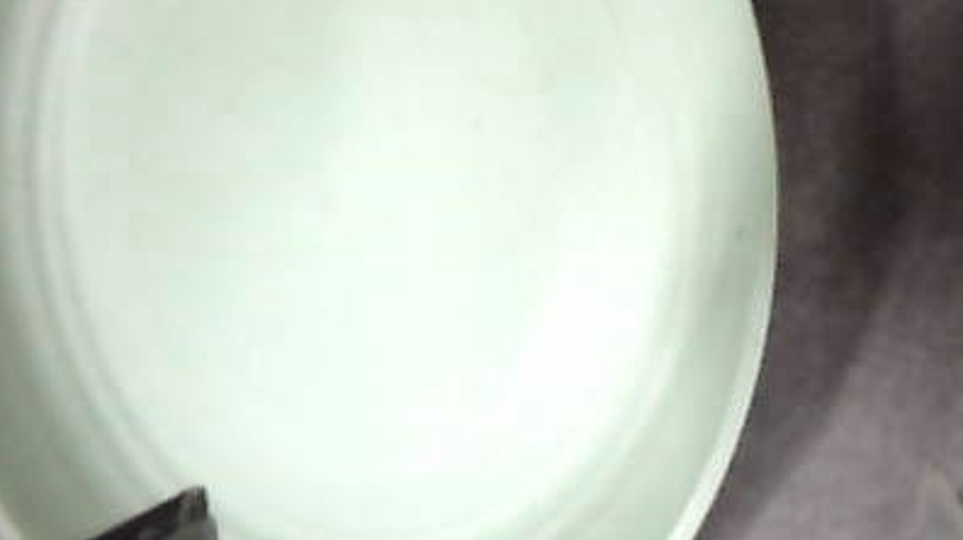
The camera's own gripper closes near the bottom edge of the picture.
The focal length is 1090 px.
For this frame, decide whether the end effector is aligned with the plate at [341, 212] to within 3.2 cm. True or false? false
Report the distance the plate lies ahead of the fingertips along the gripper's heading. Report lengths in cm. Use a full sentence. Moving straight along its axis, the tool tip reaches the level of the plate after 9.1 cm.
